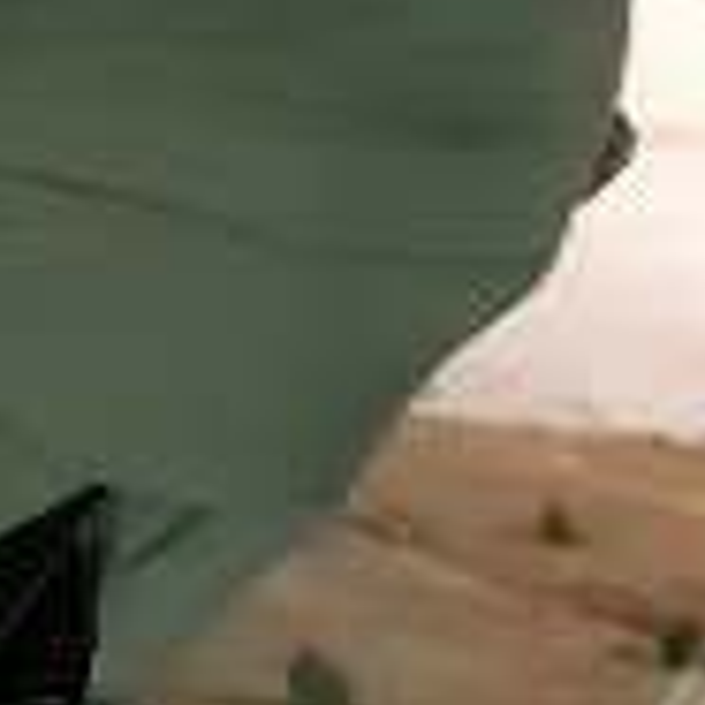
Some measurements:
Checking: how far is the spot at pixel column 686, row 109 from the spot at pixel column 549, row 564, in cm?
6 centimetres
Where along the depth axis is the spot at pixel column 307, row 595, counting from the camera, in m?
0.25 metres
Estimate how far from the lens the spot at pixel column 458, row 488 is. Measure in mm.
226 millimetres
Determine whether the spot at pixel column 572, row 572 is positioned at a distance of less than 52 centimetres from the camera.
yes
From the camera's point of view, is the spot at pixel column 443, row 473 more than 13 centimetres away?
yes
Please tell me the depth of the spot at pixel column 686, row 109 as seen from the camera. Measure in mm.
193 millimetres
